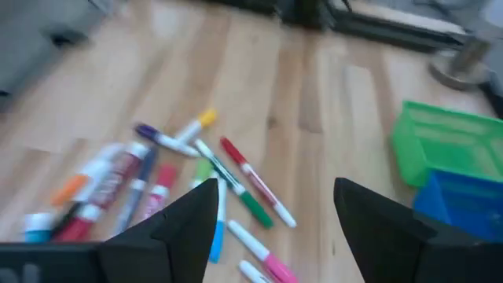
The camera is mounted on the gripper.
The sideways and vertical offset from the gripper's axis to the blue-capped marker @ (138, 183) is 0.134 m left and 0.082 m down.
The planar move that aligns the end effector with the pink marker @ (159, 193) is 0.109 m left and 0.088 m down.
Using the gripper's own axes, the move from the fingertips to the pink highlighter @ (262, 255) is 0.001 m left, 0.135 m down and 0.099 m forward.
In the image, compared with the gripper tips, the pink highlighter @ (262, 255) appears lower.
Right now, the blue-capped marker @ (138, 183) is 0.214 m from the gripper tips.
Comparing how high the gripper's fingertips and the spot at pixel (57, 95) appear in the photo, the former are lower.
